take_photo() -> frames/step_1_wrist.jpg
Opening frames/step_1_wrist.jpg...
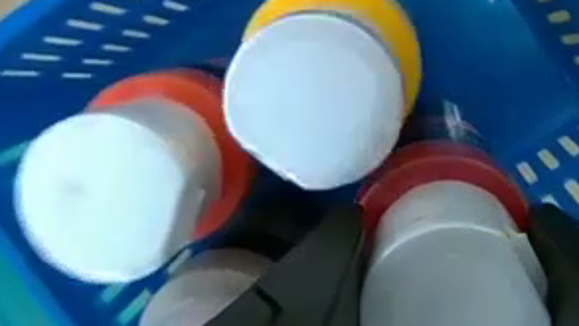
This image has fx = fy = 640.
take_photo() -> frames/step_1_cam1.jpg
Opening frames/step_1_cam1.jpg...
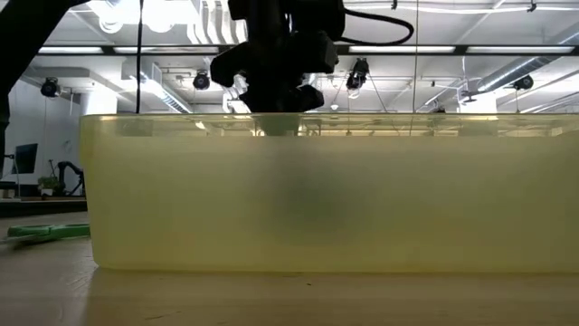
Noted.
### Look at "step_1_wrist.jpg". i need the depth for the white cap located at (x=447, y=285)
about 8.6cm

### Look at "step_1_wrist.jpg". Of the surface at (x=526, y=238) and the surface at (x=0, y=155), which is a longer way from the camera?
the surface at (x=0, y=155)

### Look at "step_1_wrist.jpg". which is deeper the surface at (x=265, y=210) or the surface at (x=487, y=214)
the surface at (x=265, y=210)

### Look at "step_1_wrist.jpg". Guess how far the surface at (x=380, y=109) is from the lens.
about 9.3cm

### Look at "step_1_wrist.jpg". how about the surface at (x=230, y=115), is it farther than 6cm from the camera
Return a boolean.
true

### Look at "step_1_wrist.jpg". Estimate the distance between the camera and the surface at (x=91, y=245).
about 10.4cm

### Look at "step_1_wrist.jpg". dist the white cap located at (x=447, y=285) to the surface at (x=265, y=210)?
about 7.1cm

